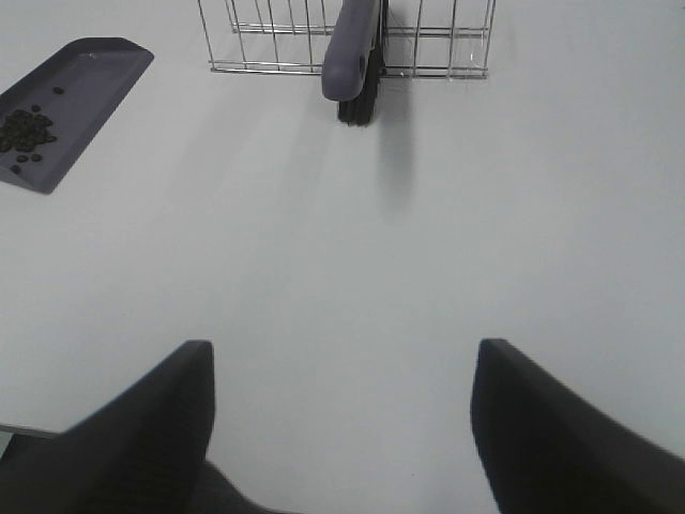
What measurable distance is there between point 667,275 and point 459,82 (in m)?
0.274

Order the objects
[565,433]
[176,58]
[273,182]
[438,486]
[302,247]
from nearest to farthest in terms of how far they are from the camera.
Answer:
[565,433], [438,486], [302,247], [273,182], [176,58]

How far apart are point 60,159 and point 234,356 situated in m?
0.278

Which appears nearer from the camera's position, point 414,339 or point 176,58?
point 414,339

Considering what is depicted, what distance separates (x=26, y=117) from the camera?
1.781 ft

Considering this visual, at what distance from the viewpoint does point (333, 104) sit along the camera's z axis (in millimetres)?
548

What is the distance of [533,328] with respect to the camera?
38.2cm

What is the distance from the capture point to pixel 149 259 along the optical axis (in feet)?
1.426

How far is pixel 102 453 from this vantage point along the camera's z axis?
2.89 inches

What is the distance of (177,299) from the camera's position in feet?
1.345

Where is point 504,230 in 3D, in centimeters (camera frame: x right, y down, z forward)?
(13.2, -0.6, 43.7)

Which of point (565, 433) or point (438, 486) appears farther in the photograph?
point (438, 486)

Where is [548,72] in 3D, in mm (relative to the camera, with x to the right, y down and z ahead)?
(215, -174, 564)

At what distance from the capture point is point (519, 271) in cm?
41.2

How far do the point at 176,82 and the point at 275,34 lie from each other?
0.395 feet

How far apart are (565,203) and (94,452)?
44.2 cm

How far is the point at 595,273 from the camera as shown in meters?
0.408
